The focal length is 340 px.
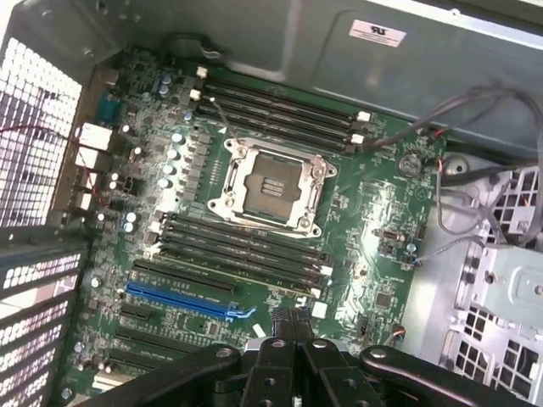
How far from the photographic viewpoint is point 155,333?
294 mm

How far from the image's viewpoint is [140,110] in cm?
29.6

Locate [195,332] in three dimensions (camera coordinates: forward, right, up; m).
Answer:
(0.295, -0.066, -0.111)

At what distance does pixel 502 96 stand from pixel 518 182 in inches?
4.65

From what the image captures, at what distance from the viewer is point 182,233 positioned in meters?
0.293

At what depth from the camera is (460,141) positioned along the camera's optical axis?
31.6cm

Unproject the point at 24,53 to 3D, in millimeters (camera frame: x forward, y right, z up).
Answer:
(195, -145, 91)

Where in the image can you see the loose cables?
[477,96]

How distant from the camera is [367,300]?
0.299 meters

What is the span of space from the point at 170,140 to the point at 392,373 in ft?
0.861

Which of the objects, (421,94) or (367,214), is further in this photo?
(367,214)

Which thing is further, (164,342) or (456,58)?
(164,342)

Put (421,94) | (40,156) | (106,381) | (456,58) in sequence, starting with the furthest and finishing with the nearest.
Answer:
(106,381) → (421,94) → (40,156) → (456,58)

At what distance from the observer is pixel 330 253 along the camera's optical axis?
11.74 inches

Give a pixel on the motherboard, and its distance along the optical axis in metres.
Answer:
[373,212], 0.301 metres

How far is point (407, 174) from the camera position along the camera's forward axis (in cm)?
29.7

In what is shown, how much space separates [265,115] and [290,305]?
0.170 metres

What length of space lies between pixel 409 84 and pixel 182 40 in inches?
7.10

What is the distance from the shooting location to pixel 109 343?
0.292 metres
